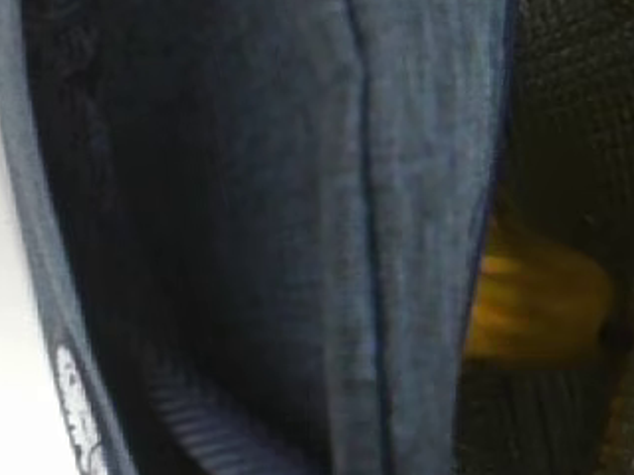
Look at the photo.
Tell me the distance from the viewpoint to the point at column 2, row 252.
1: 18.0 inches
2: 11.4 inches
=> 2
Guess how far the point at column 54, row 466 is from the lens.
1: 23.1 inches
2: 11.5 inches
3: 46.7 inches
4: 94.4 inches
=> 2
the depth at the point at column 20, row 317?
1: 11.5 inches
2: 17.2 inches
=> 1
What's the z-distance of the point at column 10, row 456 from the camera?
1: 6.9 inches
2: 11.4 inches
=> 2
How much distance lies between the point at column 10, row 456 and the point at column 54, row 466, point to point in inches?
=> 0.5 inches
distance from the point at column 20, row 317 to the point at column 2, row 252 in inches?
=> 0.8 inches
